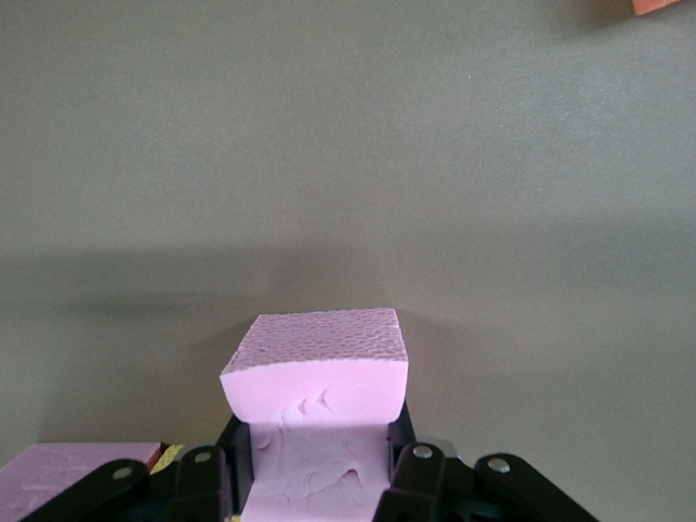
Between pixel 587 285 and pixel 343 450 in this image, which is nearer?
pixel 343 450

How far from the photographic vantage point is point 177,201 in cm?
18.4

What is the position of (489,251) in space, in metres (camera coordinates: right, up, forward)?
(0.060, 0.005, 0.182)

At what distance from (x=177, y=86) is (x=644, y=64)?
0.191m

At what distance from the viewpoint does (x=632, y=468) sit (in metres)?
0.197

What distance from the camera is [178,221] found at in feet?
0.607

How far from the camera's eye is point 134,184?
0.183 meters

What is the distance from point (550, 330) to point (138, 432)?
200 millimetres

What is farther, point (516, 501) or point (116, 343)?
point (116, 343)

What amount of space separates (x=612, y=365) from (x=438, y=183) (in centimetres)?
11.5

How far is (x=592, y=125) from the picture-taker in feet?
0.566

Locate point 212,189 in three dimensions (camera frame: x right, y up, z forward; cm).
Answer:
(-6.0, 3.2, 18.2)

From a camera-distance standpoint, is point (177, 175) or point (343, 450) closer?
point (343, 450)

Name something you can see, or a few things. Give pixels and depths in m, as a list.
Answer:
- pink block [315,396]: 0.132 m

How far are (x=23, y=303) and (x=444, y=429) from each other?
204 millimetres

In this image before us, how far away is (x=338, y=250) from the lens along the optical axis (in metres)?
0.184

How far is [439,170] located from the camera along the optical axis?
17.8 centimetres

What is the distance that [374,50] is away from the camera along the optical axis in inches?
6.72
